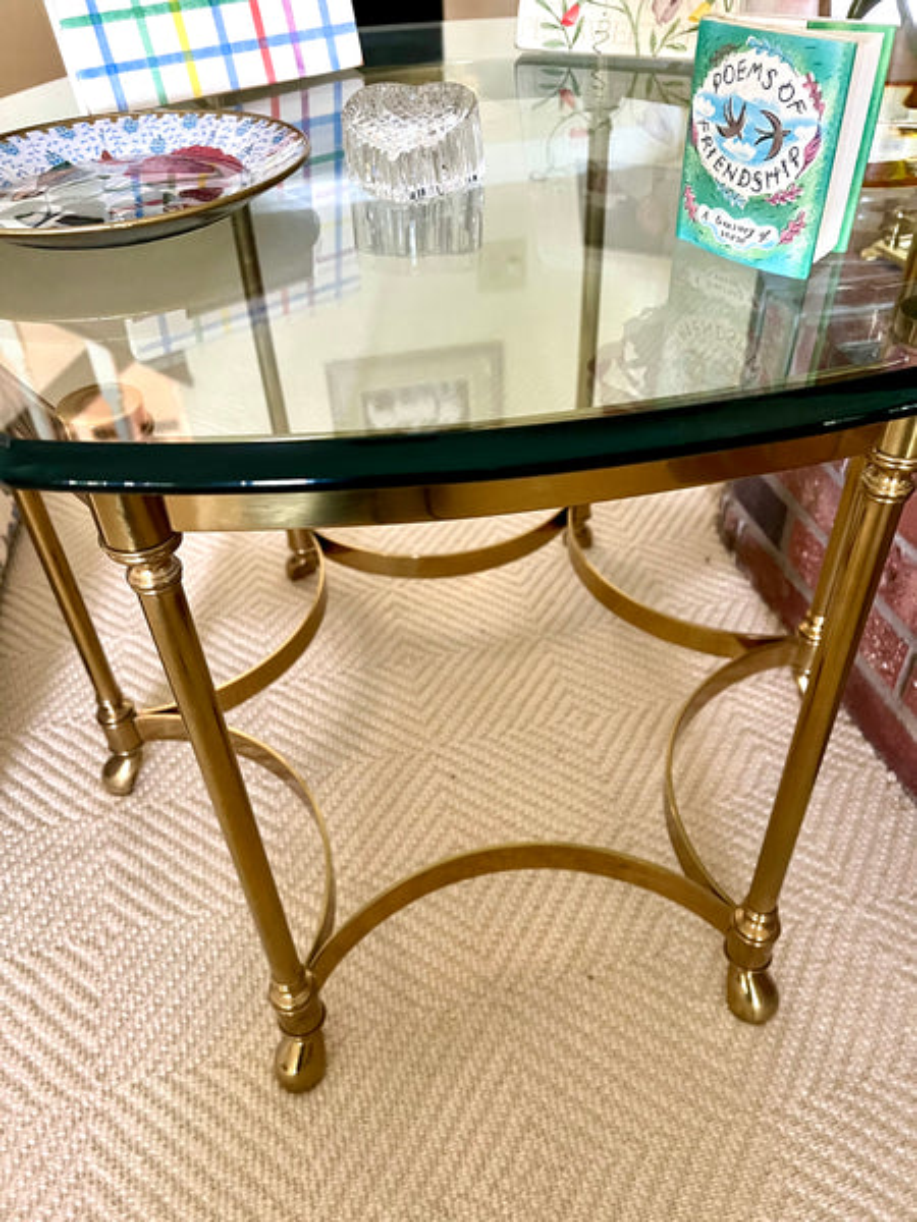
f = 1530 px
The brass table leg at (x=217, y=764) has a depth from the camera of 101.2 cm.
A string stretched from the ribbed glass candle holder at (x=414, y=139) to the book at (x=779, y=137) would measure 28.9 cm.
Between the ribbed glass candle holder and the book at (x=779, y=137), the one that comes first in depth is the book.
